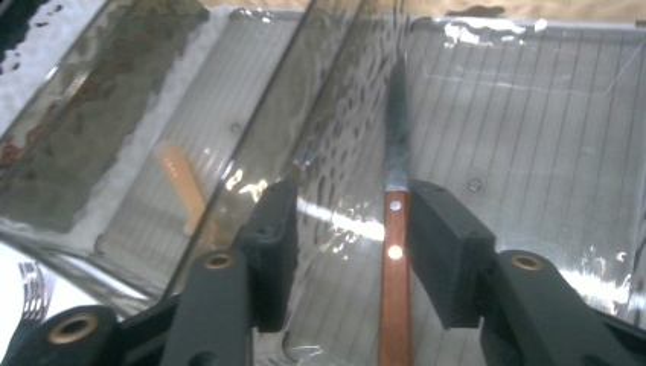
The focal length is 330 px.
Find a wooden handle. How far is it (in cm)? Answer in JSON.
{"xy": [395, 345], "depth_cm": 16.0}
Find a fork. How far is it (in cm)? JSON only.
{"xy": [37, 281], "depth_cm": 26.2}
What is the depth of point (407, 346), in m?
0.159
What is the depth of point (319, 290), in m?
0.194
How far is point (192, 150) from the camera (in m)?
0.269
